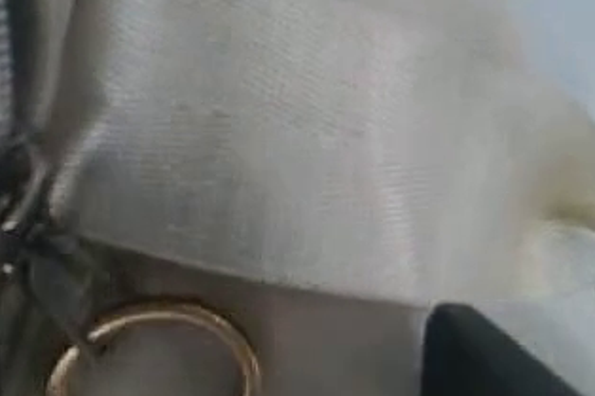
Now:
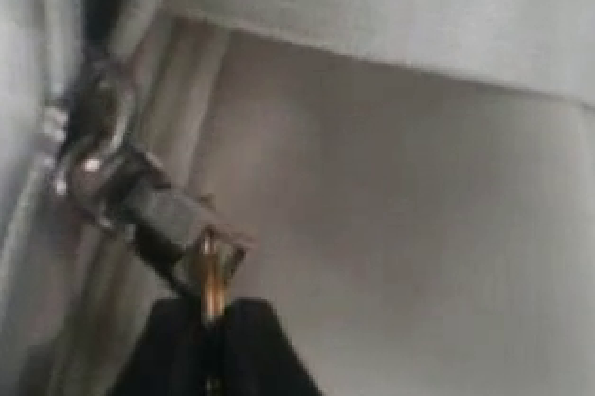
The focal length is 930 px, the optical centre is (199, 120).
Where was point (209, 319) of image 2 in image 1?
on the gripper
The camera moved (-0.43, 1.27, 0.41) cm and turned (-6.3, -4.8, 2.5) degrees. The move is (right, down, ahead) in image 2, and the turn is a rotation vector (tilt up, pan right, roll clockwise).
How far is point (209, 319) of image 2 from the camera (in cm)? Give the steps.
Match in image 1: it moves with the camera, so can't triangulate
Depth by eye ≈ 10.9 cm
